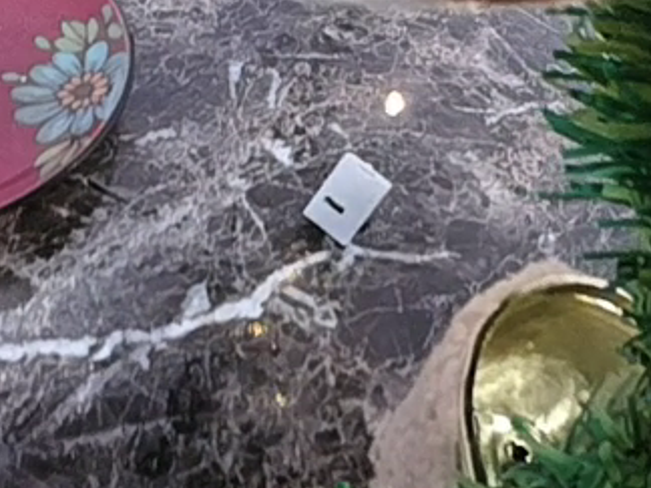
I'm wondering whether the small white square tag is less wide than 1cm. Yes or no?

no

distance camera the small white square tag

24.9cm

